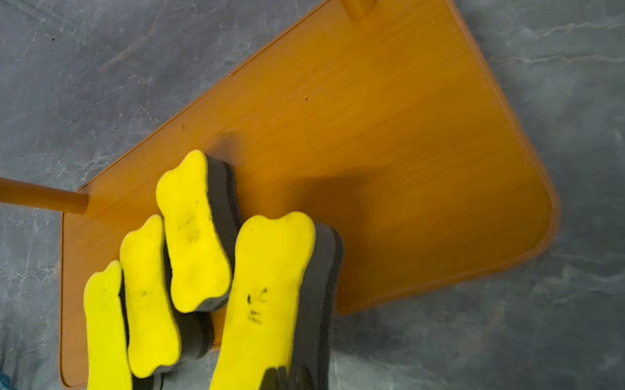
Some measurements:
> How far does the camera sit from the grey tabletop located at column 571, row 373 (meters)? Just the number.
0.107
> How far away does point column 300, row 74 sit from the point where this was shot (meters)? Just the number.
0.170
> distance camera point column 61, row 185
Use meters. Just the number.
0.280
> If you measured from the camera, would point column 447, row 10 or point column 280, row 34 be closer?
point column 447, row 10
